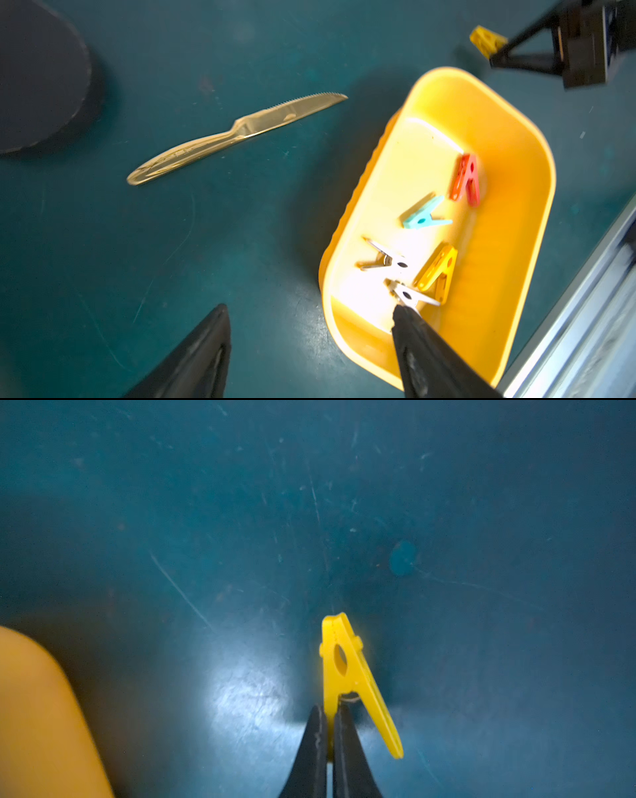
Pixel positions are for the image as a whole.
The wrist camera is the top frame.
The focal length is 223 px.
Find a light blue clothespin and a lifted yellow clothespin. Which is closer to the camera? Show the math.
Light blue clothespin: at (423, 217), depth ≈ 23.3 cm
Lifted yellow clothespin: at (485, 42), depth ≈ 26.8 cm
Compare the depths: 23.3 < 26.8
Answer: light blue clothespin
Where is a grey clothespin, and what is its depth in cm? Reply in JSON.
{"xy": [410, 297], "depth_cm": 22.9}
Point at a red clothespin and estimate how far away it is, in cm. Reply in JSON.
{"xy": [466, 179], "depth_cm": 25.0}
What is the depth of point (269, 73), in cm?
22.7
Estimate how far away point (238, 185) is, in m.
0.210
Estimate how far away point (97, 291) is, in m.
0.179
